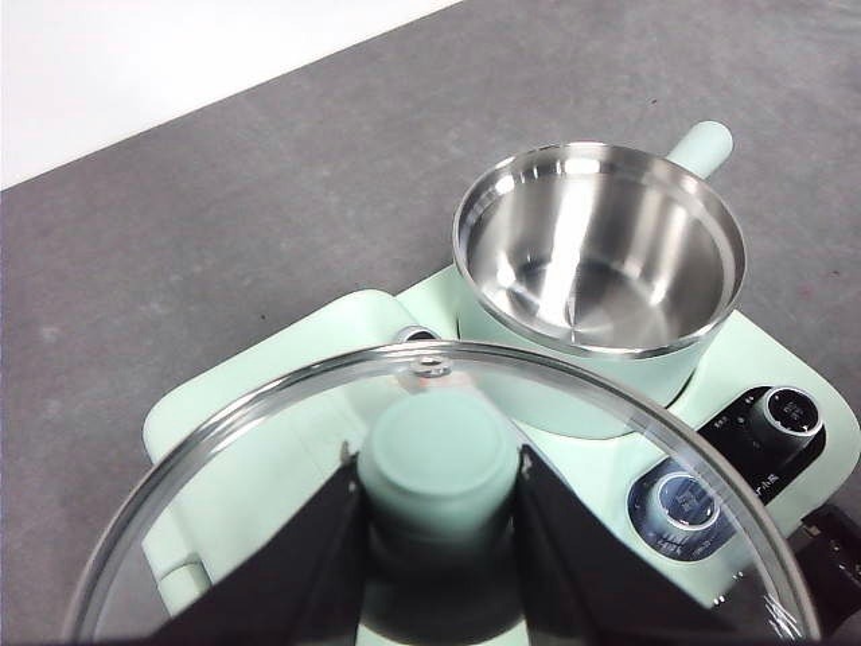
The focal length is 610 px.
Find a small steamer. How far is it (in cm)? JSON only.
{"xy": [599, 269], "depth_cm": 38.9}
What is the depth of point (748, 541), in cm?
14.1
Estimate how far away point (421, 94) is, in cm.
64.7
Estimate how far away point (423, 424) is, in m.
0.11
